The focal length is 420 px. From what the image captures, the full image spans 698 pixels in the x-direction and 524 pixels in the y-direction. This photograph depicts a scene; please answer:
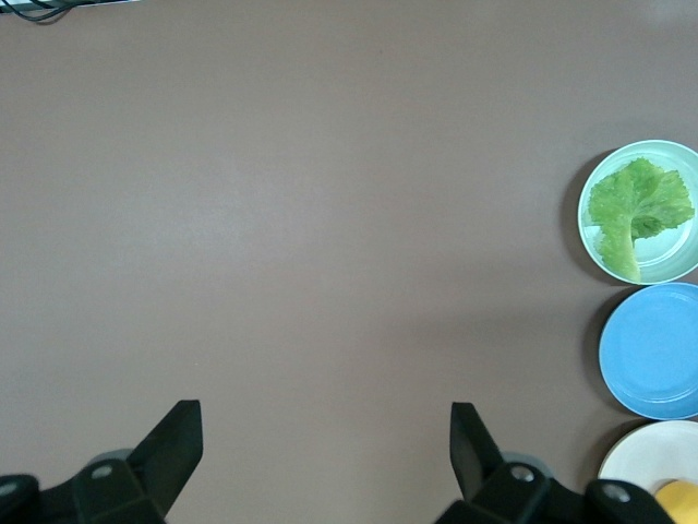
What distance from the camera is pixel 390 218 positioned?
24.26 inches

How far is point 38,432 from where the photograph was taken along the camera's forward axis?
658mm

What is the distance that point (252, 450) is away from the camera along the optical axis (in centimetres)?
65.0

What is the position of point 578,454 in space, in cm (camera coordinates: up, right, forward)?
(-28.4, 34.2, 63.4)

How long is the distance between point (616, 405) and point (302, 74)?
67.1 cm

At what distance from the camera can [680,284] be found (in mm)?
591

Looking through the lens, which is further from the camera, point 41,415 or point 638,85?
point 41,415

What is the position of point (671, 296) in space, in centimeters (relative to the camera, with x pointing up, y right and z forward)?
(-4.3, 45.8, 60.2)

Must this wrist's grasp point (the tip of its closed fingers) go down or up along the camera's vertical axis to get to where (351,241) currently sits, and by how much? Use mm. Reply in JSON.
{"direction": "up", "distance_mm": 99}

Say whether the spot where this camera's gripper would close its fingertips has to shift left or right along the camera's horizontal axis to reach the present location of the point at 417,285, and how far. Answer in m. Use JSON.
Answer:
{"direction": "right", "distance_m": 0.105}

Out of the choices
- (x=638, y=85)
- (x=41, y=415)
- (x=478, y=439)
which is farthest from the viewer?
(x=41, y=415)

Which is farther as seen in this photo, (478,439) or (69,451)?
(69,451)

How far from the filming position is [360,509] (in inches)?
25.67

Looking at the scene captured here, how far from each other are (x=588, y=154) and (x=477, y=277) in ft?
0.774

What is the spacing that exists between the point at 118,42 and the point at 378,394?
0.643 m

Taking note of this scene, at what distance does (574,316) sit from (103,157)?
2.409 feet

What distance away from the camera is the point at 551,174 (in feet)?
1.983

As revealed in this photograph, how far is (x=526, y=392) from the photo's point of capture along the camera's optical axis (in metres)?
0.629

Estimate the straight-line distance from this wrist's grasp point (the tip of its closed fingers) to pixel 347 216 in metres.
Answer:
0.473

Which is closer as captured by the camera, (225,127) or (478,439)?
(478,439)

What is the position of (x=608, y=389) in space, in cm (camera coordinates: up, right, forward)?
(-18.3, 38.1, 62.5)

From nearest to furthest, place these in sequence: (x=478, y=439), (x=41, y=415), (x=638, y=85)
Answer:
(x=478, y=439)
(x=638, y=85)
(x=41, y=415)

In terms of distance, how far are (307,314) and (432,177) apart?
0.272 meters

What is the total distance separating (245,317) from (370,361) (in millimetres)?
198

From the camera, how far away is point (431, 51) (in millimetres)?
595

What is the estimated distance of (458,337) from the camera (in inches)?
24.64

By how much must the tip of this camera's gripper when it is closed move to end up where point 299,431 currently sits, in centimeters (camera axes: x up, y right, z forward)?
(-19.0, -7.1, 48.1)
